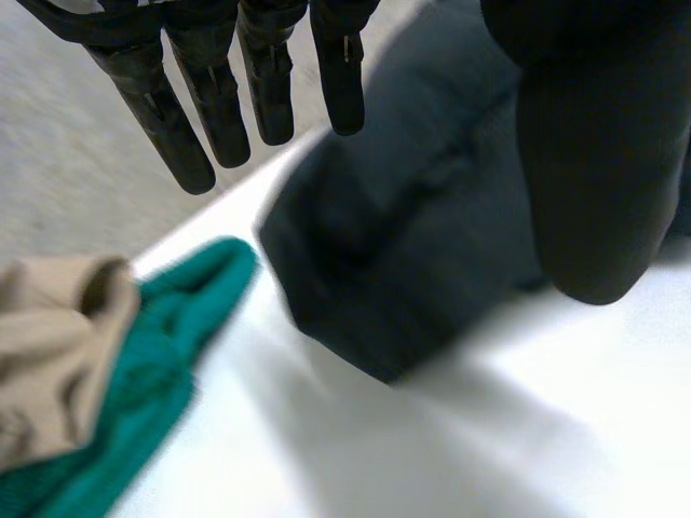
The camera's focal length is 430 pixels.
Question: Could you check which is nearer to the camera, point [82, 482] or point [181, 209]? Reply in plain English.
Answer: The nearer one is point [82, 482].

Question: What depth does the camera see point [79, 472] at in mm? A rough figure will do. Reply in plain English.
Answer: Looks like 193 mm.

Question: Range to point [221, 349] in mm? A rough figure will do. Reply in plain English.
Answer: The camera is 265 mm from point [221, 349].

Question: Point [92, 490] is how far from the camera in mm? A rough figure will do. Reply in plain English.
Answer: 192 mm from the camera.

